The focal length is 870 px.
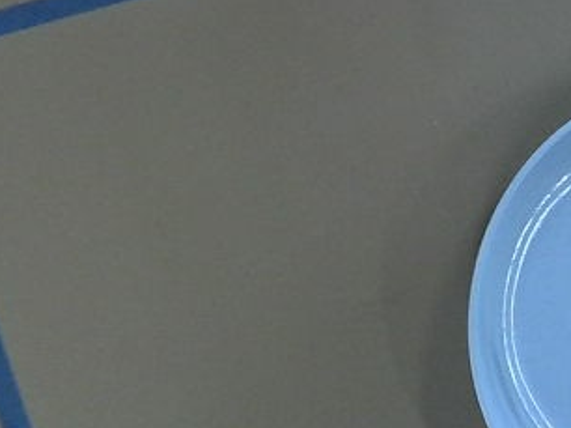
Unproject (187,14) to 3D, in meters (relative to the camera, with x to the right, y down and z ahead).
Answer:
(-0.037, -0.076, 0.330)

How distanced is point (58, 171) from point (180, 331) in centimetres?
7.5

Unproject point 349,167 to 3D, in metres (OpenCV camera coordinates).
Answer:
(0.025, -0.018, 0.341)

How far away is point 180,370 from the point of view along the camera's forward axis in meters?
0.333

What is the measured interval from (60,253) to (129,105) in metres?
0.060

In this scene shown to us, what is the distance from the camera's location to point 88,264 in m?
0.328

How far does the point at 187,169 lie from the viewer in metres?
0.332

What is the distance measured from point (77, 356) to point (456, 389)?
14.7 centimetres

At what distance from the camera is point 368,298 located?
1.125ft

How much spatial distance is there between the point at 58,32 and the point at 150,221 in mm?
77

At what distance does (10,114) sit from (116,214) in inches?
2.06

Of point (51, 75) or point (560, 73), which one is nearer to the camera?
point (51, 75)

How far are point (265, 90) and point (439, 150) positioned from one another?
0.074 meters

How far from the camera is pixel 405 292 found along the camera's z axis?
1.133ft

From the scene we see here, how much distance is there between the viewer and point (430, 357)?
1.139 ft

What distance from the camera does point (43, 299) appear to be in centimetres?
32.6

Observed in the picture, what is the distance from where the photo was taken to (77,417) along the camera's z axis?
0.328 meters

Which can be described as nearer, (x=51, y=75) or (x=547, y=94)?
(x=51, y=75)

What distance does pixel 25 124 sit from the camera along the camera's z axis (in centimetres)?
32.3

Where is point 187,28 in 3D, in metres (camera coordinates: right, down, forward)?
(-0.037, -0.070, 0.331)
